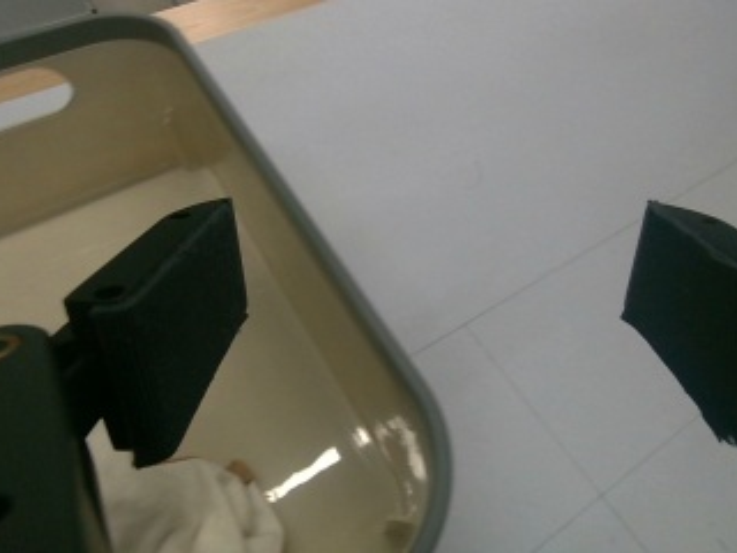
Is pixel x=685, y=141 in excess of 20 inches from the lens? Return JSON.
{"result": false}
Is the crumpled white cloth @ x=196, y=508 more than 3 inches from where the picture was taken? Return JSON.
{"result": true}
From where this photo was taken, how far away is pixel x=146, y=521 in inches? Return JSON.
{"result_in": 6.1}
closer to camera: pixel x=100, y=148 or pixel x=185, y=56? Return JSON.
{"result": "pixel x=185, y=56"}
Looking at this photo, is pixel x=323, y=270 farther from the camera than pixel x=703, y=443? Return JSON.
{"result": false}
what is distance of pixel x=208, y=487 to the camera
Report lengths in inches. Return JSON.
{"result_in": 7.1}
